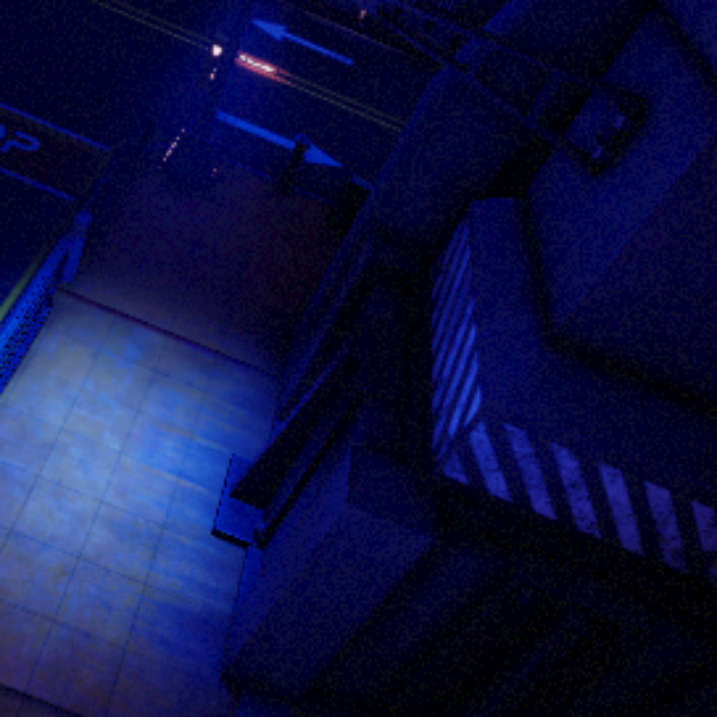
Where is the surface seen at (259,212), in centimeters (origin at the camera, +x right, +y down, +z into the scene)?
(-171, -249, 1388)

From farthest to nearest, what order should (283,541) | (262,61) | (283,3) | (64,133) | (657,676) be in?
(283,3) > (262,61) > (64,133) > (283,541) > (657,676)

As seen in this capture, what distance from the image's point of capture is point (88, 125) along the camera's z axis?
13851mm

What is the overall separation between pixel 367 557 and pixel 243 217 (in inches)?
318

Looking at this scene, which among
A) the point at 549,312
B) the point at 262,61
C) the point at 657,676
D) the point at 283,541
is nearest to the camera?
the point at 549,312

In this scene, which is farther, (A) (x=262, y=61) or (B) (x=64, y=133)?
(A) (x=262, y=61)

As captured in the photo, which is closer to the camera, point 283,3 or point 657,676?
point 657,676

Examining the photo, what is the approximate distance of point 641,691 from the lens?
774cm

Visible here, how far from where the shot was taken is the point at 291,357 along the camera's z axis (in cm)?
1111

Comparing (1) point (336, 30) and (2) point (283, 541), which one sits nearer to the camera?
(2) point (283, 541)

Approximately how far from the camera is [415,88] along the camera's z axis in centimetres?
2142

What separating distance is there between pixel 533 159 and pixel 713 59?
352cm

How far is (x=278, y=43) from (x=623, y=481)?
16.2 metres

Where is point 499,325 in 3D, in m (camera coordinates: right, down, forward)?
(1.04, -0.29, 6.89)

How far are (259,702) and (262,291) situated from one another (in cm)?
604

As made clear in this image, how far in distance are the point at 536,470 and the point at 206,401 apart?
4817 millimetres

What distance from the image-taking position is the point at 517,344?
6.60 meters

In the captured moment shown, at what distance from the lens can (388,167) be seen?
9766 mm

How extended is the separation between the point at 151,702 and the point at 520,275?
4880 millimetres

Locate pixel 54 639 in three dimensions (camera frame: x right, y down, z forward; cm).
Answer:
(-277, 250, 749)

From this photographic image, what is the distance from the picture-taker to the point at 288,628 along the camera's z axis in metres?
7.43

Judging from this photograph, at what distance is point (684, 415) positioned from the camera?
22.0 feet

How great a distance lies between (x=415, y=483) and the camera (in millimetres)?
6858
